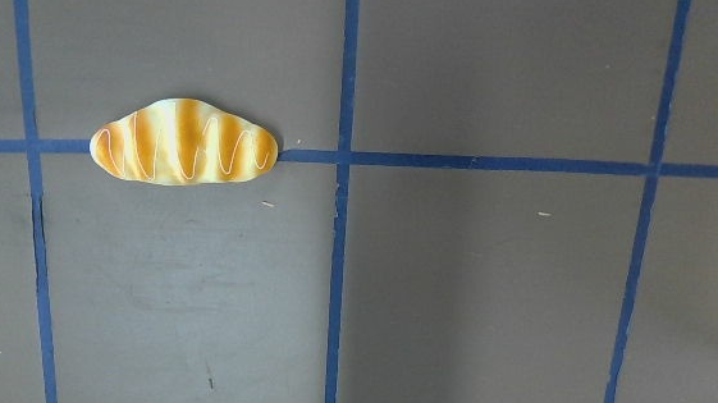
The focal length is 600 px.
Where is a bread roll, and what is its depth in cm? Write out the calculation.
Pixel: (184, 142)
Edges: (90, 142), (277, 142)
Size in the image = 277 - 90 = 187 px
True size ≈ 13.5 cm
Distance from the camera = focal length · true size / size in the image = 600 · 13.5 / 187 = 43.3 cm
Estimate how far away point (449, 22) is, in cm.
43.0
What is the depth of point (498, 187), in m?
0.462
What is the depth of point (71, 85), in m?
0.444
